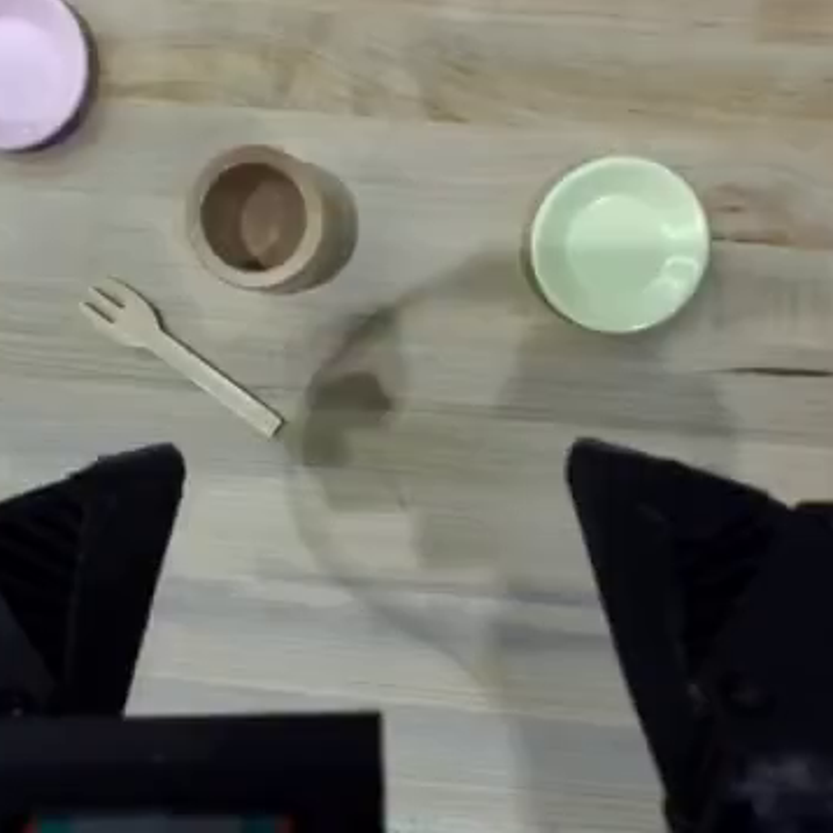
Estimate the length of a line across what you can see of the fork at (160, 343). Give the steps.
Actual span ≈ 11.4 cm
Endpoints: (91, 291), (277, 431)
Span in pixels = √((277 − 91)² + (431 − 291)²) = 233 px
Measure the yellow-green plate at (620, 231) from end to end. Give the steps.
Actual span ≈ 7.9 cm
Endpoints: (531, 244), (708, 244)
Span in pixels = 708 − 531 = 177 px
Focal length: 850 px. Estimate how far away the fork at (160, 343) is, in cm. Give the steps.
Distance = focal length × actual span / span in pixels = 850 × 11.4 / 233 = 41.6 cm
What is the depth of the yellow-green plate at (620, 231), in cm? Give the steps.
Distance = focal length × actual span / span in pixels = 850 × 7.9 / 177 = 37.9 cm
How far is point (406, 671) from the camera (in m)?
0.423
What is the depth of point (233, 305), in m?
0.412
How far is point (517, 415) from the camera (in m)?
0.409
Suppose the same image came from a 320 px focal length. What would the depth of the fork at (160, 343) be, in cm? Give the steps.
Distance = focal length × actual span / span in pixels = 320 × 11.4 / 233 = 15.7 cm
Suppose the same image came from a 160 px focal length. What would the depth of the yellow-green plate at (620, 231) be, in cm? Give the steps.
Distance = focal length × actual span / span in pixels = 160 × 7.9 / 177 = 7.1 cm
